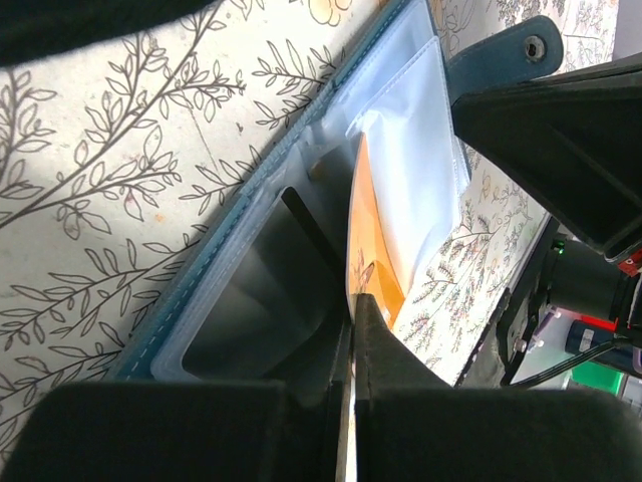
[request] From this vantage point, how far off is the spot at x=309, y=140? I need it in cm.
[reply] 12.6cm
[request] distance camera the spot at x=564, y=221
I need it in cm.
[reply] 16.6cm
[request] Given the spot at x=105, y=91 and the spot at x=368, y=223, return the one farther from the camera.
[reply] the spot at x=368, y=223
